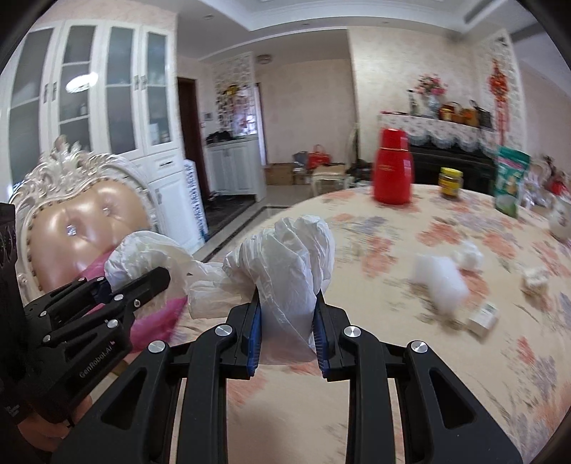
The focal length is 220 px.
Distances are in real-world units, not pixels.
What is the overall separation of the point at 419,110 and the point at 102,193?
115.58 inches

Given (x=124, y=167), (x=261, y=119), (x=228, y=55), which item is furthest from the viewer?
(x=261, y=119)

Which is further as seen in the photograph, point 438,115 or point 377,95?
point 377,95

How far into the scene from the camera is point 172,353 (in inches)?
2.56

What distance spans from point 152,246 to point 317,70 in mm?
4333

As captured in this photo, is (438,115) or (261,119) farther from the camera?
(261,119)

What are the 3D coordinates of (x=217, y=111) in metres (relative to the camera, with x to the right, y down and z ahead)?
(-1.175, -2.079, 3.117)

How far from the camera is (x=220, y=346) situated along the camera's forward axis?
0.228ft

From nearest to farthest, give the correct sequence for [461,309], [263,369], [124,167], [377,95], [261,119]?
1. [263,369]
2. [461,309]
3. [124,167]
4. [377,95]
5. [261,119]

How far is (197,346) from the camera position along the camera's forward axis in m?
0.067

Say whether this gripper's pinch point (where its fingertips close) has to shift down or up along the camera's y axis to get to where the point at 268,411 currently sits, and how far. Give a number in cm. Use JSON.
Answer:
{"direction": "down", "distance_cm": 12.9}

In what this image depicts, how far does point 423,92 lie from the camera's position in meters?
1.805

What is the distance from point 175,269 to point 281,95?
440.0 cm

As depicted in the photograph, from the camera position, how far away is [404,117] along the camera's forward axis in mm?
1886

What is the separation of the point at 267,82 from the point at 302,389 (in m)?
4.633

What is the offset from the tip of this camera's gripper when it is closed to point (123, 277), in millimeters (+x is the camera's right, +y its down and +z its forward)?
(-128, -4, 4)

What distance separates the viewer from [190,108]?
2696 mm

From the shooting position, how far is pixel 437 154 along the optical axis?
6.098 ft

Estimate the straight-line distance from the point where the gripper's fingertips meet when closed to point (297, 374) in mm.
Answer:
127

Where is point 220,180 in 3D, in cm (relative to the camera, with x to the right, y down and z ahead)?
(-108.5, -88.9, 334.6)

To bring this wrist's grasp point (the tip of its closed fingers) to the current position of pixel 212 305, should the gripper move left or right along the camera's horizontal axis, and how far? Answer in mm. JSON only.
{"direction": "left", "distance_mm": 50}

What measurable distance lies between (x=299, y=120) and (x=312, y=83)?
0.787 m

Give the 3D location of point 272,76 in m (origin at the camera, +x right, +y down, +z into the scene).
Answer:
(-0.302, -3.110, 3.464)

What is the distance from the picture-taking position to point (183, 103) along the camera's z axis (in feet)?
8.401

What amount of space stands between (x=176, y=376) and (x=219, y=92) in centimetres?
391.8

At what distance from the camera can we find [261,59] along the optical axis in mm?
2789
